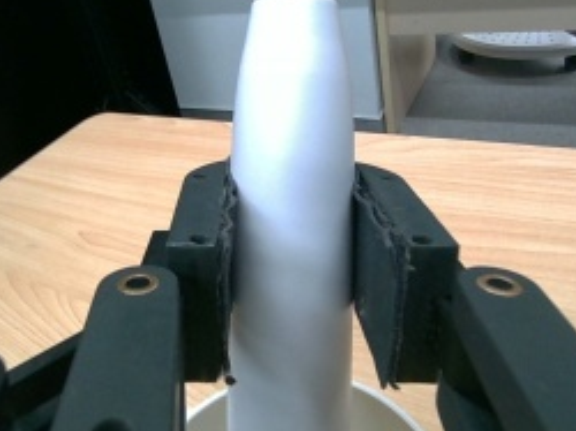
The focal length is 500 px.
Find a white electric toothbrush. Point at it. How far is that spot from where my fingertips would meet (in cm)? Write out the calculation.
Where the fingertips would meet: pixel (287, 201), depth ~ 11.2 cm
White electric toothbrush: pixel (293, 123), depth ~ 8.7 cm
Ahead = object depth - fingertip depth = 8.7 - 11.2 = -2.5 cm
Right of the fingertips ~ -0.1 cm
Down from the fingertips ~ -1.5 cm
Total distance = sqrt(ahead**2 + right**2 + down**2) = sqrt((-2.5)**2 + (-0.1)**2 + (-1.5)**2) = 2.9 cm
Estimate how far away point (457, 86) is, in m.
1.666
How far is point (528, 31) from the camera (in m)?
1.165
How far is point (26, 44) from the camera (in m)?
1.332
